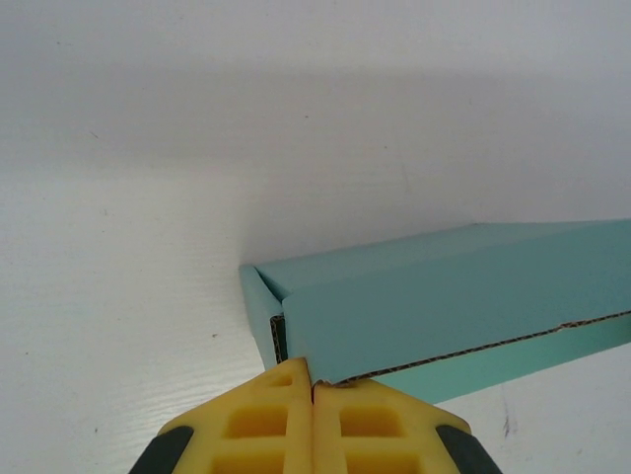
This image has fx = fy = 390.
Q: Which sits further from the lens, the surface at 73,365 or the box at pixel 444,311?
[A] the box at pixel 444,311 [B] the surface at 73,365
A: B
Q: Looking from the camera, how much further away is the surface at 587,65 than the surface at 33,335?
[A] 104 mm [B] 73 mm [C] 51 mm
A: B
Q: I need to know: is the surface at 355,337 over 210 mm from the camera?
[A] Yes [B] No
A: B
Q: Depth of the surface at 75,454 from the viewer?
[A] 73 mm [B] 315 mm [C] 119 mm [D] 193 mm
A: D
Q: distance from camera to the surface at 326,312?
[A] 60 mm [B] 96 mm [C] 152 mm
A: B
